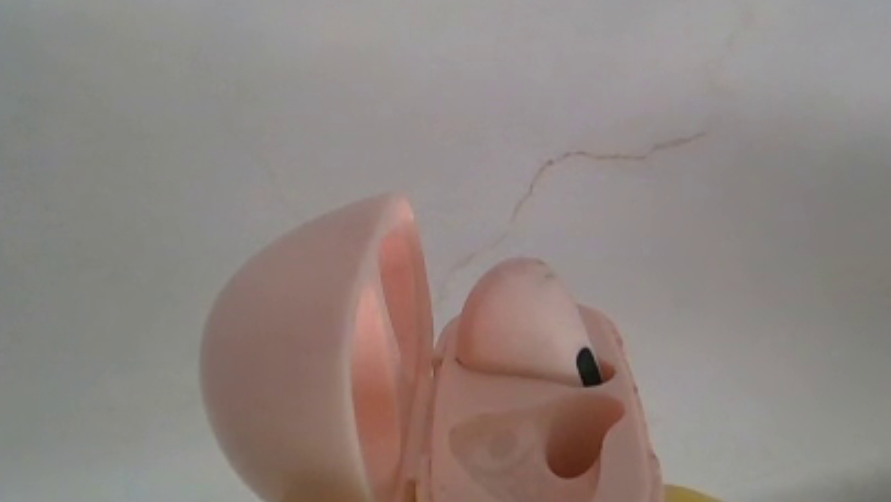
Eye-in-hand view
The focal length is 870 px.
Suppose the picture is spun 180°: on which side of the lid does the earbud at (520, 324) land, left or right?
left

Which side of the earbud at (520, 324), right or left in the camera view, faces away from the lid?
right

